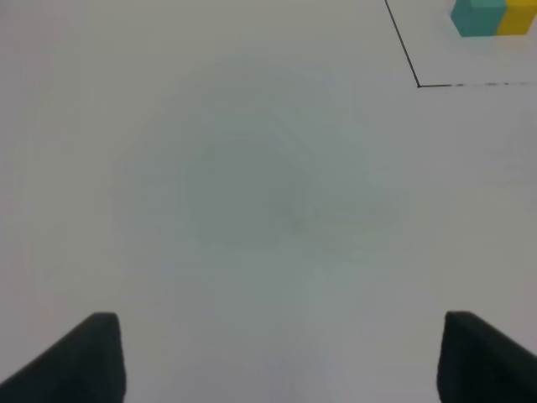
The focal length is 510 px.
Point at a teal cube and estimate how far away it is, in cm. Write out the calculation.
Location: (476, 17)
Opposite edges: (451, 18), (502, 18)
Apparent span = 502 - 451 = 51 px
True span: about 5.5 cm
Depth = focal length * true span / apparent span = 510 * 5.5 / 51 = 55.0 cm
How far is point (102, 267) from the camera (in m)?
0.389
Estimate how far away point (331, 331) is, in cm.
36.6
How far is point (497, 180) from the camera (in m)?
0.457
